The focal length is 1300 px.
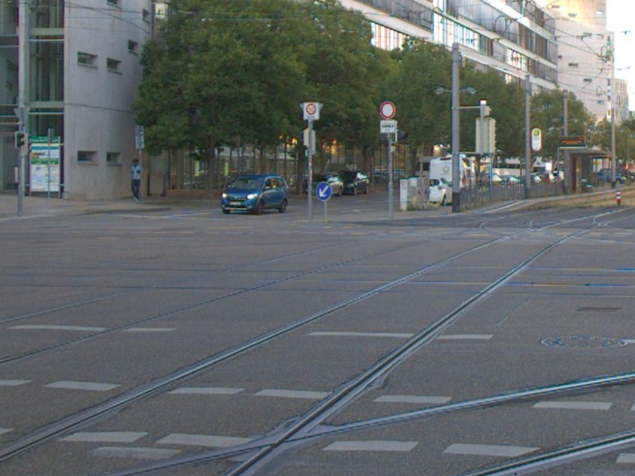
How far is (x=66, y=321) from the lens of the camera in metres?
14.9

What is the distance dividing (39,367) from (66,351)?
108cm

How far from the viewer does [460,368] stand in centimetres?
1057

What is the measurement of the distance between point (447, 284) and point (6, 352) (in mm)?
8487

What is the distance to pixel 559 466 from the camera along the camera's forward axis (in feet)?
23.2

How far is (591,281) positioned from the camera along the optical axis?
1969 centimetres

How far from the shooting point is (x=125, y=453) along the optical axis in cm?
771

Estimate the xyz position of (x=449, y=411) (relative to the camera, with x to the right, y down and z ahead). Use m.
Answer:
(0.89, 1.11, 8.78)

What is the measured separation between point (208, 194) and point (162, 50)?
11.7 m

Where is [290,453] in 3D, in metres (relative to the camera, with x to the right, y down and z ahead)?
(-0.15, 1.19, 7.69)

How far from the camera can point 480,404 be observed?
355 inches

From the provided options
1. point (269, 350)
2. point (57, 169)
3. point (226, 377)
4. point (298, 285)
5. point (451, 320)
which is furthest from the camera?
point (57, 169)

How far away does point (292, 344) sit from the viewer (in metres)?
12.4

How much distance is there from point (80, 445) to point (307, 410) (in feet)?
5.36

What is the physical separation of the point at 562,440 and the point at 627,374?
8.47 feet

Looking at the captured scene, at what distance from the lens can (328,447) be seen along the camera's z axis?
7.82 metres

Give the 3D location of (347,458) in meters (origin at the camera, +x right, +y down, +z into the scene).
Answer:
(0.17, 1.18, 7.39)

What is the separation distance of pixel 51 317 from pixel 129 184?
52.0 metres

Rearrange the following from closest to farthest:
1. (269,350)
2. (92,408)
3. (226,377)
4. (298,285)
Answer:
(92,408) < (226,377) < (269,350) < (298,285)

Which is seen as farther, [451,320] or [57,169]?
[57,169]

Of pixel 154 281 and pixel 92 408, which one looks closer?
pixel 92 408

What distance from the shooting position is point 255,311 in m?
15.7

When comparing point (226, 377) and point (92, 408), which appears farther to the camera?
point (226, 377)
